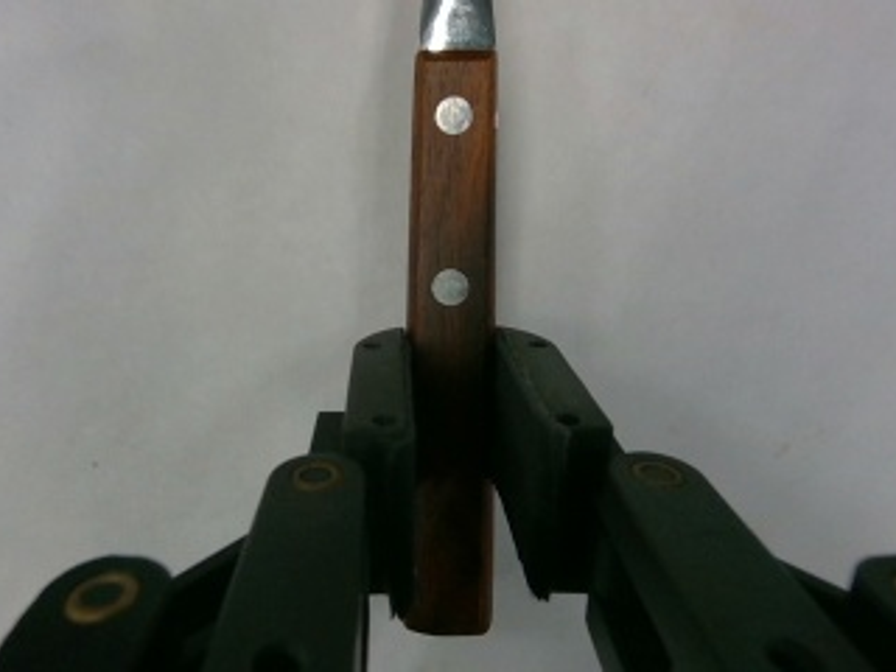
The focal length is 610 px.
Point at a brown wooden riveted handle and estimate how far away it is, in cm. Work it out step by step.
Pixel: (452, 208)
Endpoints: (449, 634), (453, 51)
Apparent size = sqrt((453 - 449)^2 + (634 - 51)^2) = 583 px
Actual size ≈ 8.8 cm
Depth = focal length * actual size / apparent size = 610 * 8.8 / 583 = 9.2 cm
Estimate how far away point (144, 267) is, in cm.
11.6
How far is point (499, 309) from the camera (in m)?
0.114
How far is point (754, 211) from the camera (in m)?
0.110
